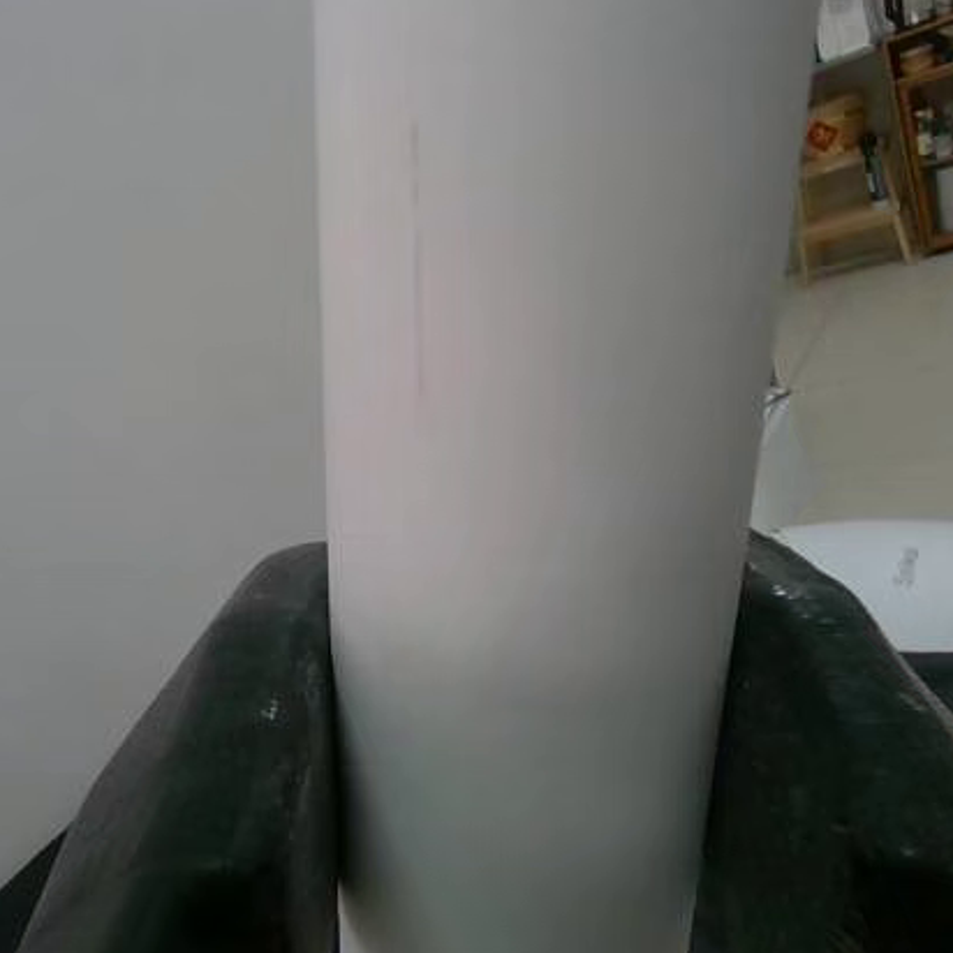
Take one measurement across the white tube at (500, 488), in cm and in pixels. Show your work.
Physical size ≈ 3.1 cm
Endpoints: (329, 488), (750, 488)
Apparent size = 750 − 329 = 421 px
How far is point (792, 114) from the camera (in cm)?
6.1
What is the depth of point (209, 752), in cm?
6.0
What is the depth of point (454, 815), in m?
0.07
